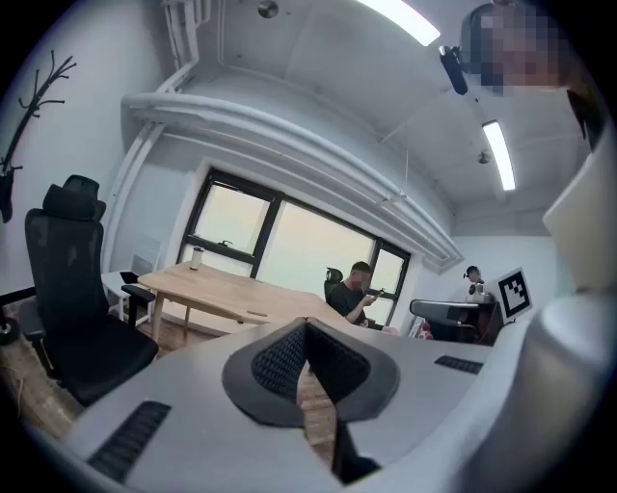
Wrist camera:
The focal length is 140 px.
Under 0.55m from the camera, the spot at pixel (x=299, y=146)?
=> nope
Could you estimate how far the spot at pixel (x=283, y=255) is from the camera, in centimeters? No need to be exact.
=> approximately 182cm
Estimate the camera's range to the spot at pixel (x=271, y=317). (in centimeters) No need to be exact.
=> approximately 76cm
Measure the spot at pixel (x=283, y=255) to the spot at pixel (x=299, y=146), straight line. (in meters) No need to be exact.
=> approximately 1.24m
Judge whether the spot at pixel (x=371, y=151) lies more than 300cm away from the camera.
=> nope
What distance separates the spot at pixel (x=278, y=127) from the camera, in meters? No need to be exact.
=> approximately 0.95m
